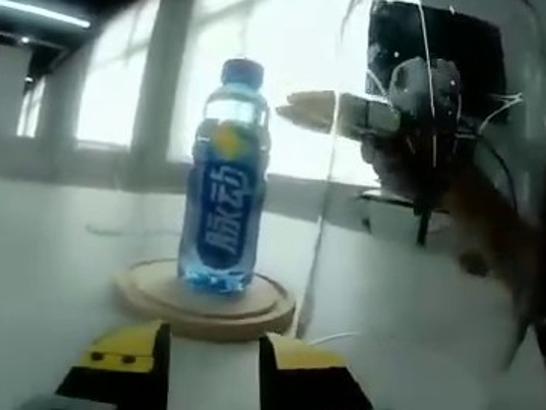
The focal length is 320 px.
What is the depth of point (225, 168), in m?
0.258
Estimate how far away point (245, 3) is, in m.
1.903
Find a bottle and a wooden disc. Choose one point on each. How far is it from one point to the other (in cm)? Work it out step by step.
Bottle: pixel (231, 146), depth: about 25.7 cm
Wooden disc: pixel (214, 317), depth: about 23.4 cm
Offset across the image: about 13.4 cm
Depth offset = 25.7 - 23.4 = 2.3 cm
Total distance = sqrt(offset across the image^2 + depth offset^2) = sqrt(13.4^2 + 2.3^2) = 13.6 cm
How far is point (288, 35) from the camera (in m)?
1.659
